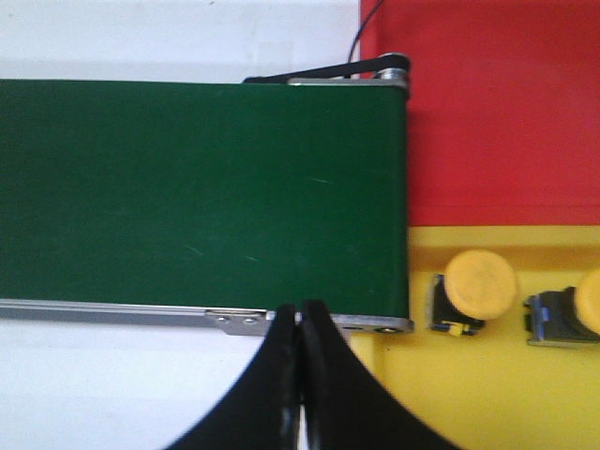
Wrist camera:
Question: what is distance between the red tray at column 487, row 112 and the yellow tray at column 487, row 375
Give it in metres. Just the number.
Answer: 0.198

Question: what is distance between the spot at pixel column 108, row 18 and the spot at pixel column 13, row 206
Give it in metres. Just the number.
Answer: 0.230

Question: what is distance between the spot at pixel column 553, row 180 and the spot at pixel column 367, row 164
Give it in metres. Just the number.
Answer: 0.159

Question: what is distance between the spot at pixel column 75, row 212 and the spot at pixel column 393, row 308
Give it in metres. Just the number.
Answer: 0.193

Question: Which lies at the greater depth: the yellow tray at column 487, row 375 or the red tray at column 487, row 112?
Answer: red tray

